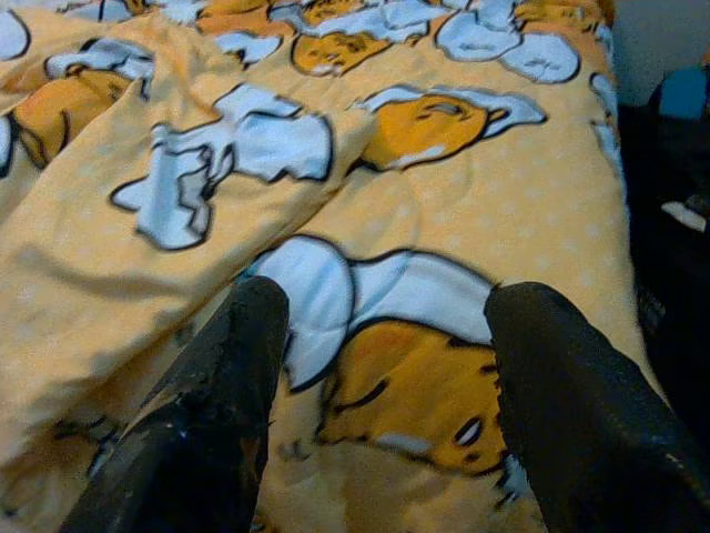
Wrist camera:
closer to viewer pixel column 477, row 123 vs pixel column 153, row 39 ... pixel column 477, row 123
spatial distance pixel column 449, row 334 to pixel column 327, row 453 ... 15.2 cm
farther of pixel column 591, row 285 and pixel column 327, row 453 ... pixel column 327, row 453
depth to pixel column 444, row 515 ... 36.8 cm
camera range to pixel column 449, row 334 ... 30.6 cm
depth at pixel column 454, row 415 ... 31.5 cm
